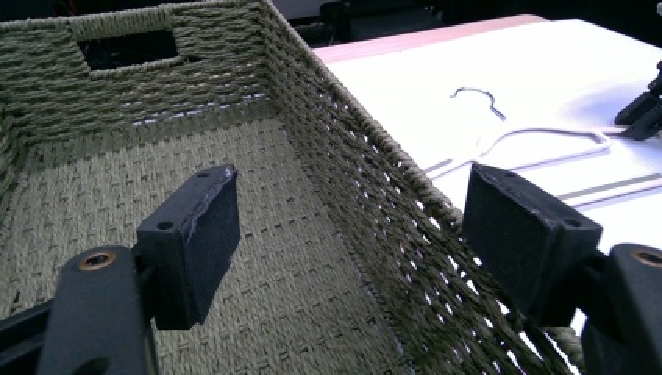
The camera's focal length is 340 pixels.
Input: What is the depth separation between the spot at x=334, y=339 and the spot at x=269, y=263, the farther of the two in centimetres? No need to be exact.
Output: 4 centimetres
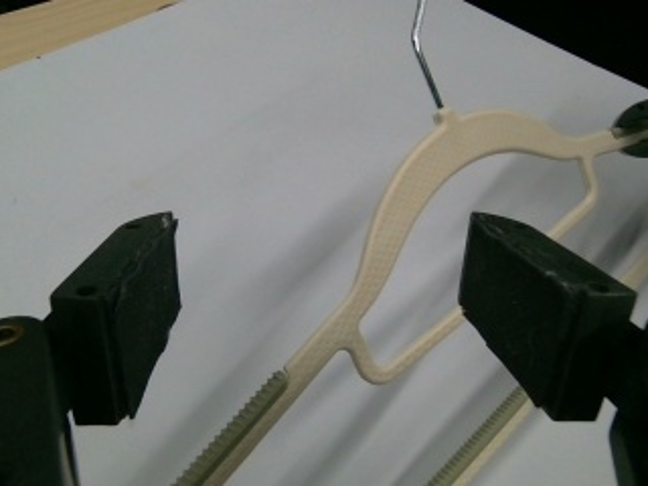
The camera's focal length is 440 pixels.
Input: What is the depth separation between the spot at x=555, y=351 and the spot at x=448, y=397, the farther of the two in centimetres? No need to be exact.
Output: 13 centimetres
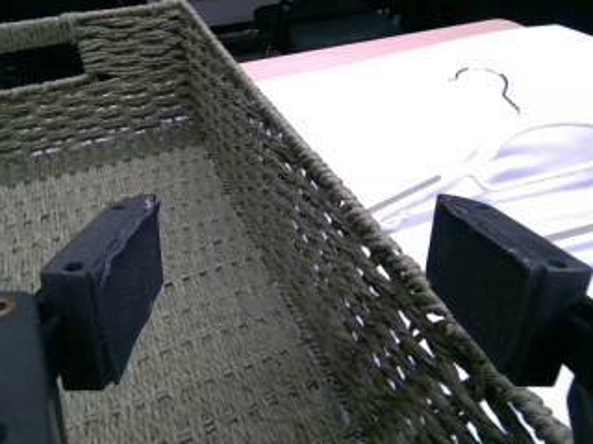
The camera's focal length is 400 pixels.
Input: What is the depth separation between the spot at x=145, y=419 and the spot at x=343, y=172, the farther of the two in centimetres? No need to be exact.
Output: 16 centimetres
